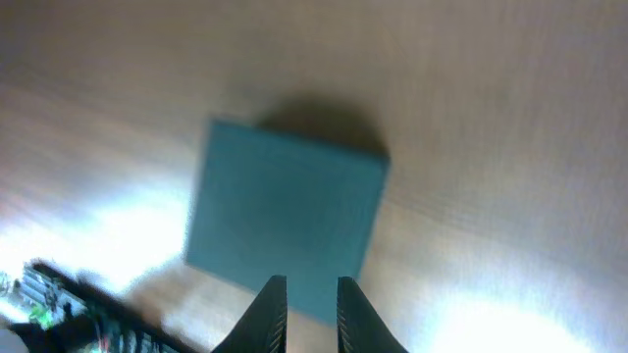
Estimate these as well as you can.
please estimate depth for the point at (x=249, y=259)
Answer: ~35.1 cm
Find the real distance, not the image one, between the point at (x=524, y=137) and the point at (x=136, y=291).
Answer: ~59.9 cm
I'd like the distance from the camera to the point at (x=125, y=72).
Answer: ~49.6 cm
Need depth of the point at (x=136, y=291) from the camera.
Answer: ~52.8 cm
